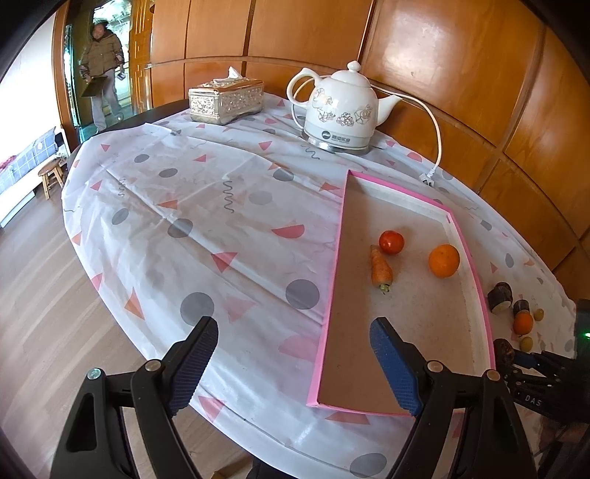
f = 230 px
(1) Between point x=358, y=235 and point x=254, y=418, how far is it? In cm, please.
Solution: 21.5 cm.
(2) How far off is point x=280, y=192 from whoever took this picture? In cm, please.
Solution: 29.2 cm.
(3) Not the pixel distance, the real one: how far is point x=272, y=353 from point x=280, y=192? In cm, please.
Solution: 20.5 cm.
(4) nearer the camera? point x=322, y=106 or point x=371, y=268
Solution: Point x=371, y=268.
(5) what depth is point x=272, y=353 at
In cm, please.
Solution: 16.3 cm.
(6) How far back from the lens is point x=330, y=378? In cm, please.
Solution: 15.3 cm.
